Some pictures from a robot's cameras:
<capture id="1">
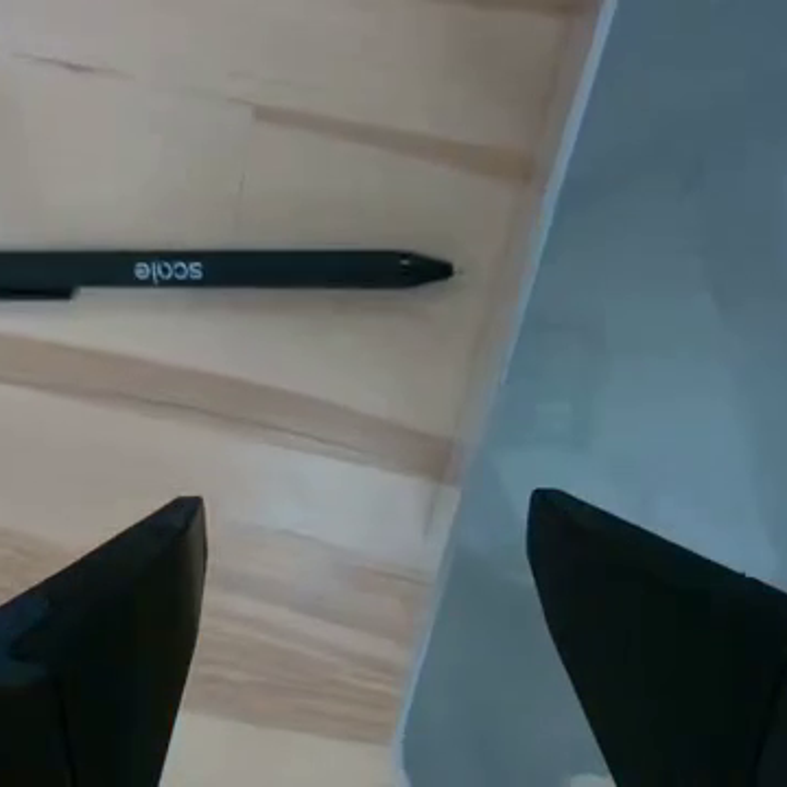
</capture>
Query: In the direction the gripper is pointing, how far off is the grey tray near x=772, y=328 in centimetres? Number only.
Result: 8.0
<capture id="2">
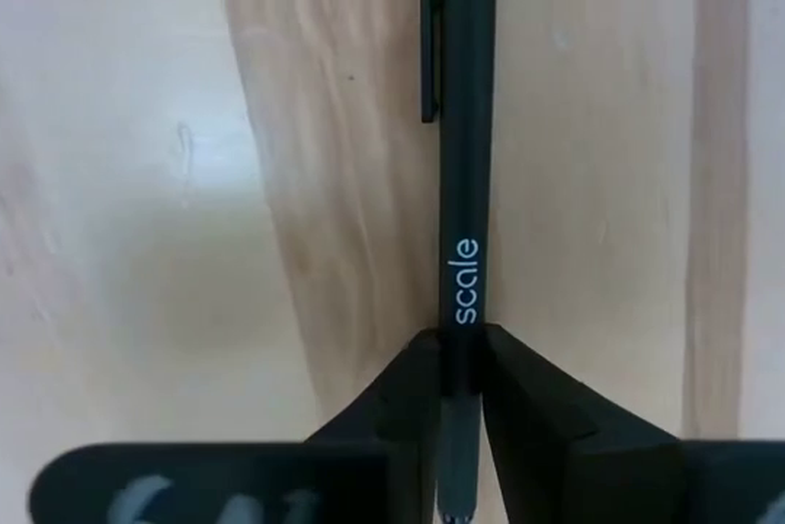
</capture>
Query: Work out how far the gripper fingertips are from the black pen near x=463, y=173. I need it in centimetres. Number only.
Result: 4.3
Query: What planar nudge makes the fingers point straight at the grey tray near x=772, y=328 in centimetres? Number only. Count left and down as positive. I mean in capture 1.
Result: (-11.2, -1.1)
